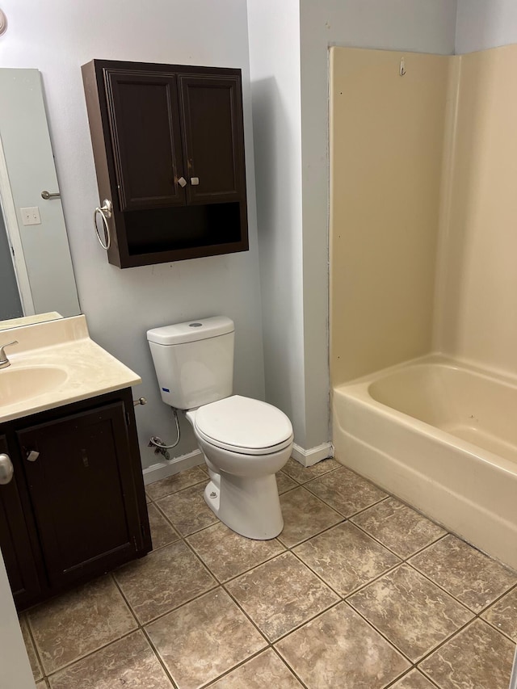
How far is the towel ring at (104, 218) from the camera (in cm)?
207.6
